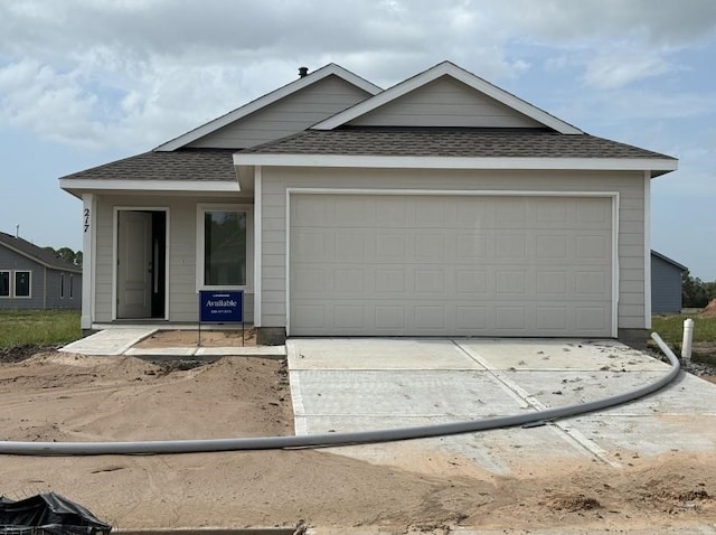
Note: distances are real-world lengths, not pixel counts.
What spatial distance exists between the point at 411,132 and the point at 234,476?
925 cm

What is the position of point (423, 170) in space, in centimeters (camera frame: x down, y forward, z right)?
(-159, 1208, 107)

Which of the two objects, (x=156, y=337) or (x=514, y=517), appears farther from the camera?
(x=156, y=337)

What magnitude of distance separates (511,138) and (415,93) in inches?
80.8

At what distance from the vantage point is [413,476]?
558 centimetres

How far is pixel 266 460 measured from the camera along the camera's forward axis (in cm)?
592

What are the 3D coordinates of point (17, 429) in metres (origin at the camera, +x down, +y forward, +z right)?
(1.48, 6.73, -3.11)

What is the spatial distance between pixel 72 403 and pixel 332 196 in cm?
562

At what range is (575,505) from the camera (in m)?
4.89

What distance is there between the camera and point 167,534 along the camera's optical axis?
14.6ft

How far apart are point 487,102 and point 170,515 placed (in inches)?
438

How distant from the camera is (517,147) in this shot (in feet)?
41.0

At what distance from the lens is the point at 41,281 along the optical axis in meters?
39.6

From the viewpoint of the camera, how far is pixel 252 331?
13.7m

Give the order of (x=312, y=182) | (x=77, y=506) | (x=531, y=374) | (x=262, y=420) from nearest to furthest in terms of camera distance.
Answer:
(x=77, y=506) → (x=262, y=420) → (x=531, y=374) → (x=312, y=182)

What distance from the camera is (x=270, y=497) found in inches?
201

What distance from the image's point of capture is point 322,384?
8781mm

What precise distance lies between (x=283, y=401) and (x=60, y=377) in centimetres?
320

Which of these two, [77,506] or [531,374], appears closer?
[77,506]

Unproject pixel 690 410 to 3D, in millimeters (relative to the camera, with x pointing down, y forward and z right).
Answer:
(1525, 7875, 3558)

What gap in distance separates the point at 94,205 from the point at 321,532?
11.6 metres

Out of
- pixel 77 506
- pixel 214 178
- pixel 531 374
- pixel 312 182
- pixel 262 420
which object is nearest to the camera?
pixel 77 506

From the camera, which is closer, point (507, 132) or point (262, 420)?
point (262, 420)
